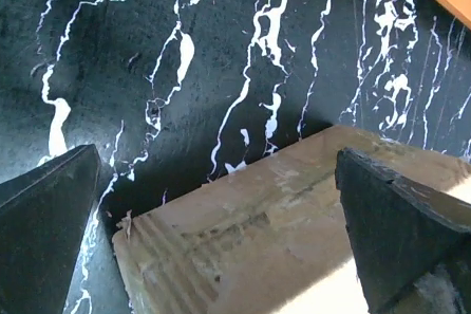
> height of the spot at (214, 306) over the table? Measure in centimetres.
Its height is 9.1 cm.
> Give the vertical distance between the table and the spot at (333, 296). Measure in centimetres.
It's 10.5 cm up.
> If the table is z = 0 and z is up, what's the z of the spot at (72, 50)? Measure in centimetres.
Its height is 0.0 cm.
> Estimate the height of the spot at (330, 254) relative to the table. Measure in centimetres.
It's 9.8 cm up.
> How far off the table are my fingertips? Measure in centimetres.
I'd estimate 8.2 cm.
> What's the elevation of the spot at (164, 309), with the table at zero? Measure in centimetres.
Its height is 7.9 cm.
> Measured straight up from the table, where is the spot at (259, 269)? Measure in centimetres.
It's 8.6 cm up.
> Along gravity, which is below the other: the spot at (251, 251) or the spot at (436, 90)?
It's the spot at (436, 90).
